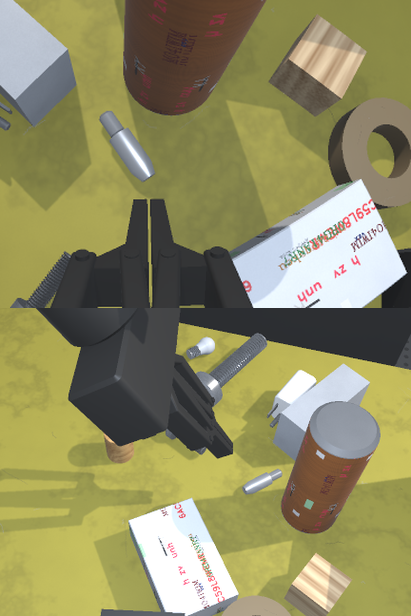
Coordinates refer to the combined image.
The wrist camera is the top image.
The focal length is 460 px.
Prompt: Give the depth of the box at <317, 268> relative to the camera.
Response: approx. 8.7 inches

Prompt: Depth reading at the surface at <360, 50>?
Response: approx. 9.6 inches

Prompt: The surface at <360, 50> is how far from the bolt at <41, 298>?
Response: approx. 8.5 inches

